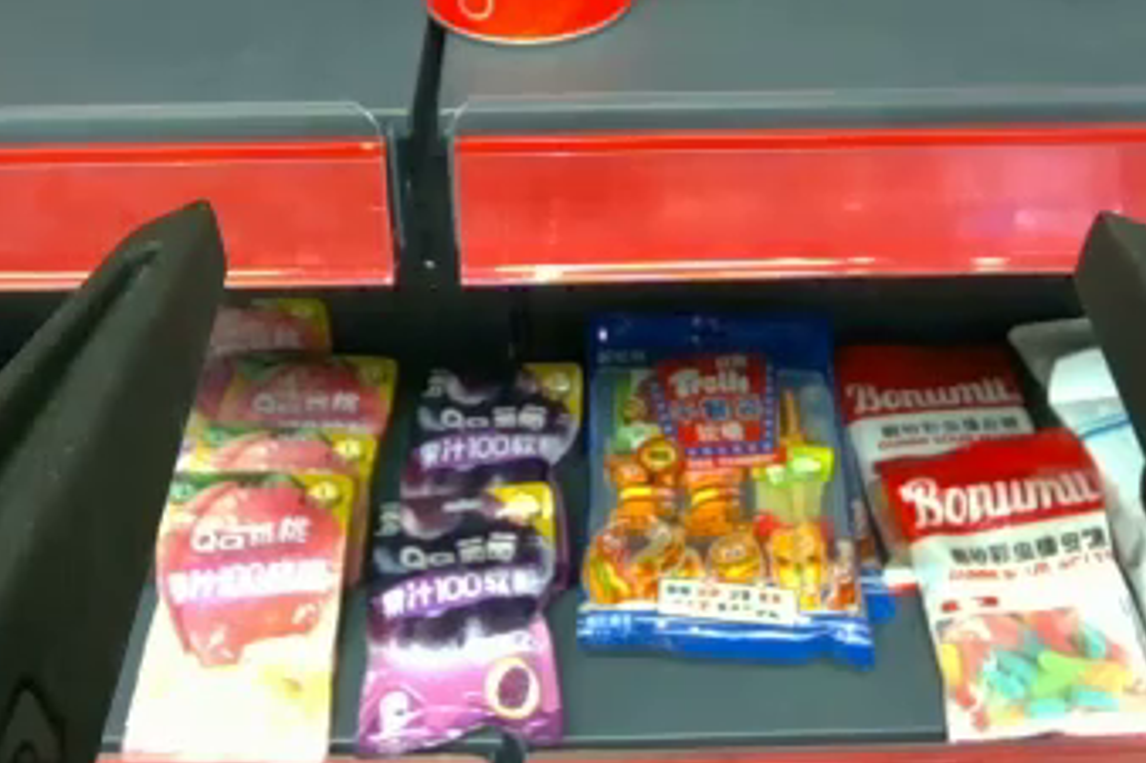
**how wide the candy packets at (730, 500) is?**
about 0.156 metres

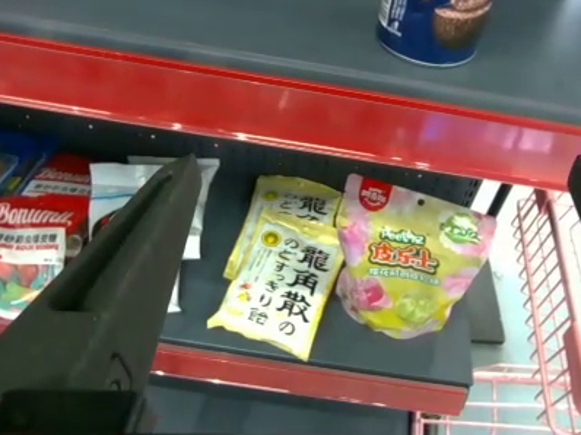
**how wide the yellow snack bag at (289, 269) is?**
about 0.119 metres

